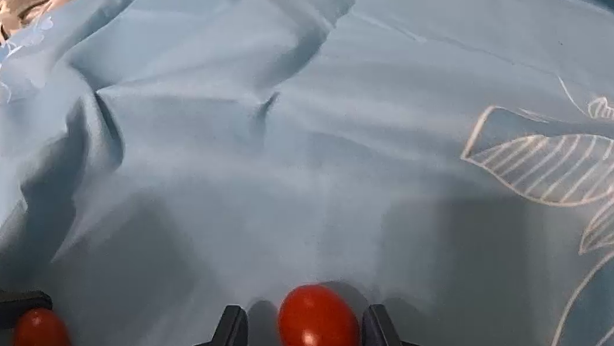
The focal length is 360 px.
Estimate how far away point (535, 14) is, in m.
0.217
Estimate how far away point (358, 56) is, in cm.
18.3
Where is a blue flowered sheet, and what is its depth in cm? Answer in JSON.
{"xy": [346, 83], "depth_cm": 15.0}
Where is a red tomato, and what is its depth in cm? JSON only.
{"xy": [317, 323], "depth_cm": 10.9}
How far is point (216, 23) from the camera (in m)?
0.193
